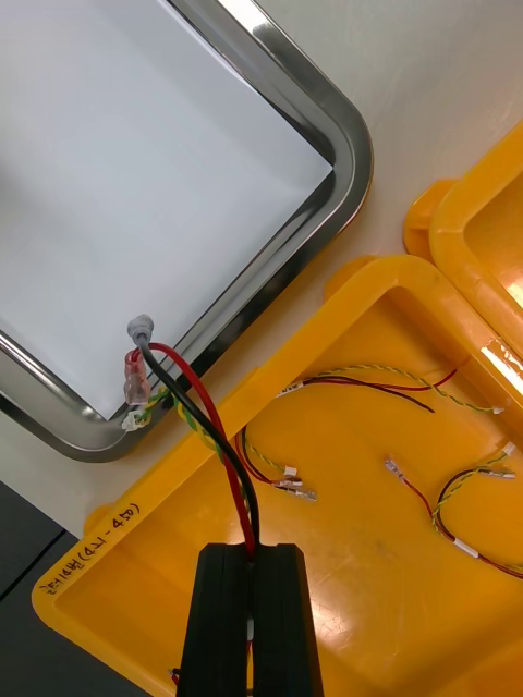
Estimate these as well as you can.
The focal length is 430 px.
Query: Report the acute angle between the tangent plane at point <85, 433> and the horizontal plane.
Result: approximately 77 deg
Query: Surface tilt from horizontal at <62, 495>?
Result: approximately 0 deg
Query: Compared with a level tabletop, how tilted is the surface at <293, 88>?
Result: approximately 79 deg
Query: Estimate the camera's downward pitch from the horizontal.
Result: approximately 73 deg
